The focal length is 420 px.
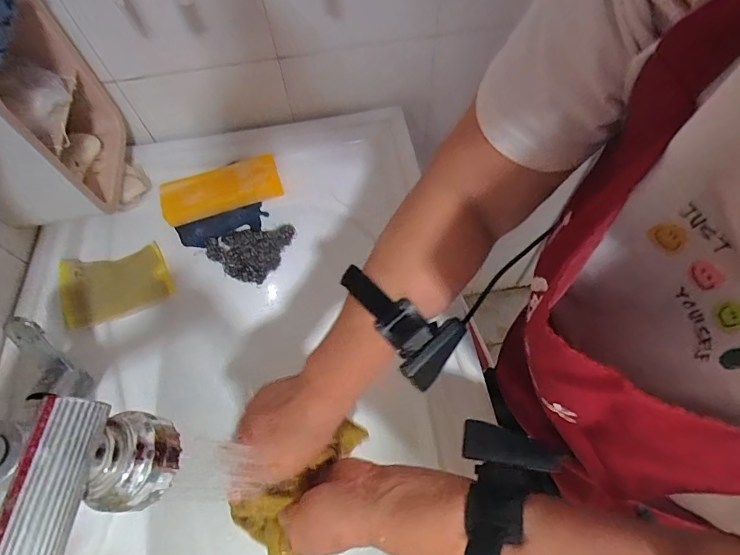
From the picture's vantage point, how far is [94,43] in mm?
462

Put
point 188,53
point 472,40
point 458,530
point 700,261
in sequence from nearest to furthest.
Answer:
point 700,261 < point 458,530 < point 188,53 < point 472,40

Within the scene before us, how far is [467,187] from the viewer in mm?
303

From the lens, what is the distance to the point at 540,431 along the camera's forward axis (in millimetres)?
654

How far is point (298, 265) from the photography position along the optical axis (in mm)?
594

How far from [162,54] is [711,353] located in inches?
22.83

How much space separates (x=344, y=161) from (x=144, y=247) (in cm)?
28.4

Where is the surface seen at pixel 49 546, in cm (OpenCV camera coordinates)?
(-12.7, 10.6, 16.5)

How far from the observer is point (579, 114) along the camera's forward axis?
22.6cm

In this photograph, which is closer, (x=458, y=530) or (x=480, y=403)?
(x=458, y=530)

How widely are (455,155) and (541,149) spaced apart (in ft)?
0.220

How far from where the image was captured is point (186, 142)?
1.926 feet

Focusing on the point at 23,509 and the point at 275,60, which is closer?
the point at 23,509

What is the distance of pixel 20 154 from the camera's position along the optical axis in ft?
1.235

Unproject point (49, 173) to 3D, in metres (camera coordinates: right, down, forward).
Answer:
(-0.306, -0.099, 0.400)

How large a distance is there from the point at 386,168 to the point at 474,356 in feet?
0.931

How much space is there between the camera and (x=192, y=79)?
0.524m

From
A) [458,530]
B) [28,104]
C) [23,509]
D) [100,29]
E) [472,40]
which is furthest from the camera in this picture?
[472,40]

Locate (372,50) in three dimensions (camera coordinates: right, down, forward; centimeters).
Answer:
(0.3, -29.0, 53.5)

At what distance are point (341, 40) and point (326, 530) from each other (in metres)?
0.519

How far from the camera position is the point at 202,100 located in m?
0.550

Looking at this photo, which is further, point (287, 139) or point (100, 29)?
point (287, 139)

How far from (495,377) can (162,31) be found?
0.673 m
